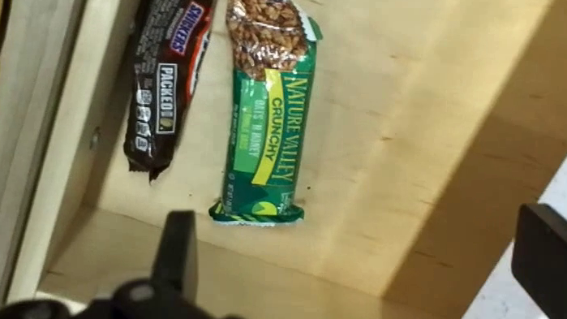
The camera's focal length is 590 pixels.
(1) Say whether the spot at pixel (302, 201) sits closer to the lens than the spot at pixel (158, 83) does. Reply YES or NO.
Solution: NO
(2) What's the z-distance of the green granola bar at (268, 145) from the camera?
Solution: Roughly 322 mm from the viewpoint.
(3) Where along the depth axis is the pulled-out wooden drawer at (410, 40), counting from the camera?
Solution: The depth is 329 mm.
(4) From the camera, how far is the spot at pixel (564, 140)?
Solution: Roughly 355 mm.
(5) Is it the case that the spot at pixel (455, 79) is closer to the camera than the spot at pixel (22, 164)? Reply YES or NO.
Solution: NO
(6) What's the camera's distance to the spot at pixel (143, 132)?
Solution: I'd estimate 305 mm.
